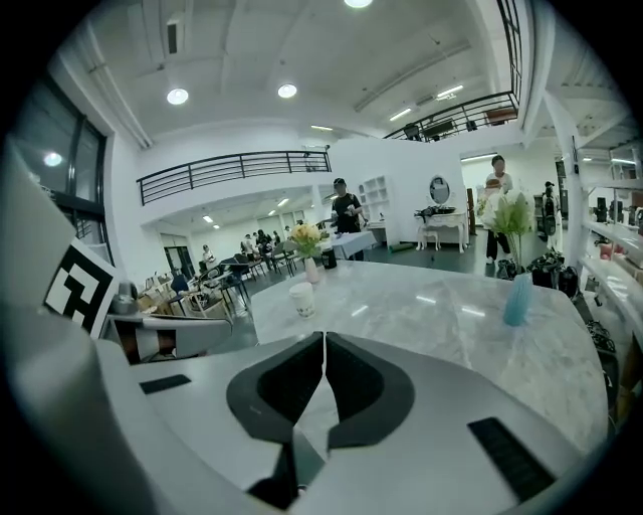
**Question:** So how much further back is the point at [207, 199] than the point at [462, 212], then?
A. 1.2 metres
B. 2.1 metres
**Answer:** A.

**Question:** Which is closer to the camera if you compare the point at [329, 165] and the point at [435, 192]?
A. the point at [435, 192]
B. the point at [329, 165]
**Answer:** A.

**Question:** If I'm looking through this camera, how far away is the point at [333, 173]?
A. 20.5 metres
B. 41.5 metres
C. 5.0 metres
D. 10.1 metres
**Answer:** C.

